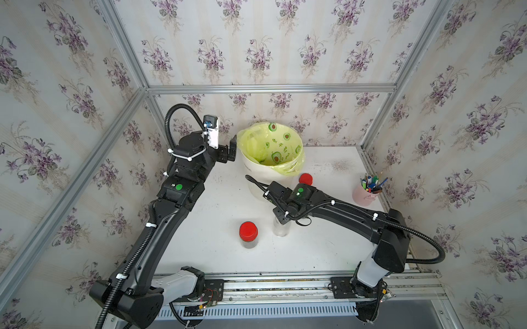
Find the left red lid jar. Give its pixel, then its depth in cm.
(248, 231), 77.2 cm
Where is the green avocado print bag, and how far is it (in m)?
(279, 147), 0.957 m
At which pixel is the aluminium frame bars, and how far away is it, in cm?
(50, 230), 50.3 cm
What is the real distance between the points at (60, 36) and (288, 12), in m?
0.738
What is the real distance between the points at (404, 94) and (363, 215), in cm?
79.5
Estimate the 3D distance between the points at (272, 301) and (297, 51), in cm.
101.4
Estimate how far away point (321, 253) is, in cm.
83.6
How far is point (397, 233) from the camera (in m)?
0.484
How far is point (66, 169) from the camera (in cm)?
58.9
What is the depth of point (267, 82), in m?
0.975
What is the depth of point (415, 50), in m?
0.840
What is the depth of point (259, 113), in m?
1.115
